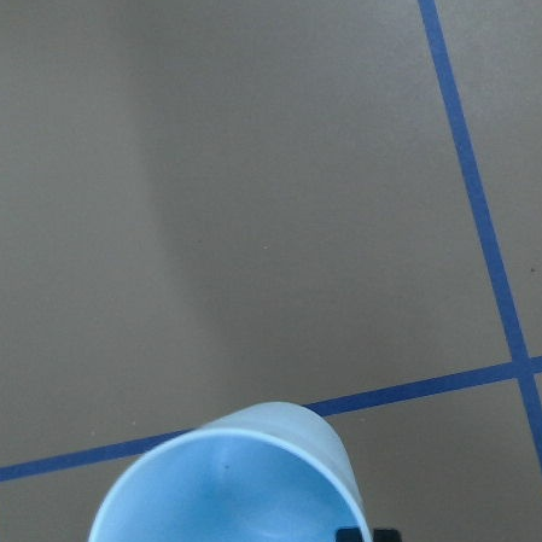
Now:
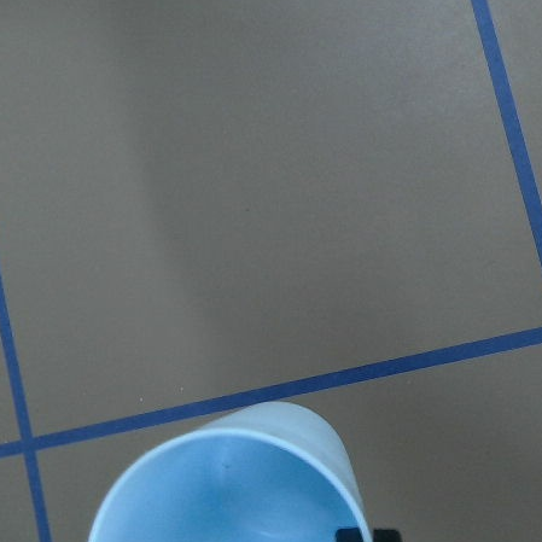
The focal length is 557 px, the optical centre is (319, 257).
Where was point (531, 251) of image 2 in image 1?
[486, 287]
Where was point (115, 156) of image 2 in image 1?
[68, 184]
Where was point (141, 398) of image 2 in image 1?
[93, 433]
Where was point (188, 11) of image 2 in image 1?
[143, 38]
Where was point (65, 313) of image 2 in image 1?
[18, 344]
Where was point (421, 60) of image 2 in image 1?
[377, 91]
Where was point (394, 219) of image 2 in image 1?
[348, 252]
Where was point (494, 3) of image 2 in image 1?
[450, 32]
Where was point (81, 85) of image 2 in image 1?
[35, 111]
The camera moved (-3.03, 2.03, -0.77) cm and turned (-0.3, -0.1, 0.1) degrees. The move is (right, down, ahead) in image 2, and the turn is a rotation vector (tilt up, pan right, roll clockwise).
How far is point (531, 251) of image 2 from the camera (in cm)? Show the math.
In image 1: (486, 287)
Lens distortion: small
Without the rotation = (486, 287) rotated by (0.3, 0.1, -0.1) degrees = (487, 284)
Parallax in x = 487 - 531 = -44 px
Pixels from centre = 487 - 319 = 168 px
Depth = (focal length * move right - pixels from centre * move ahead) / parallax = (557 * (-3.03) - 168 * (-0.77)) / (-44) = (-1687.71 - (-129.36)) / (-44) = -1558.35 / (-44) = 35.4 cm
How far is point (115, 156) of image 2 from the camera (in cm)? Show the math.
In image 1: (68, 184)
Lens distortion: small
Without the rotation = (68, 184) rotated by (0.3, 0.1, -0.1) degrees = (69, 182)
Parallax in x = 69 - 115 = -46 px
Pixels from centre = 69 - 319 = -250 px
Depth = (focal length * move right - pixels from centre * move ahead) / parallax = (557 * (-3.03) - (-250) * (-0.77)) / (-46) = (-1687.71 - 192.5) / (-46) = -1880.21 / (-46) = 40.9 cm
